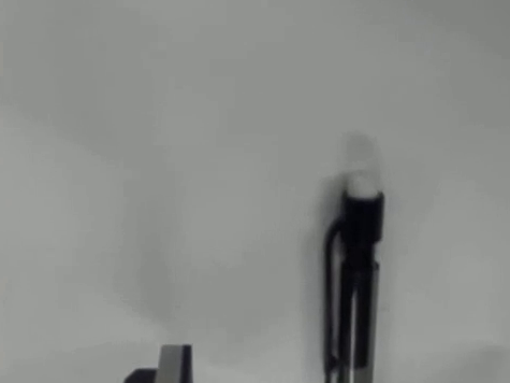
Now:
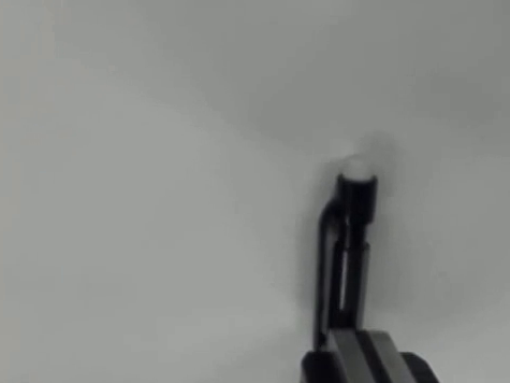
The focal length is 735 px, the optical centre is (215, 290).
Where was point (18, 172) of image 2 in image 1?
out of view
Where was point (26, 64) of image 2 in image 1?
out of view
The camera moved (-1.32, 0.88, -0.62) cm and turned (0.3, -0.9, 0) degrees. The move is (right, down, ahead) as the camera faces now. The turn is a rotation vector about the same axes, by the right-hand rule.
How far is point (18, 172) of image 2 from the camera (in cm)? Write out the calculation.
Match in image 1: out of view, so can't triangulate
Depth ≈ 16.3 cm
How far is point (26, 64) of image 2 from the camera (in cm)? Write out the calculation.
Match in image 1: out of view, so can't triangulate
Depth ≈ 15.3 cm
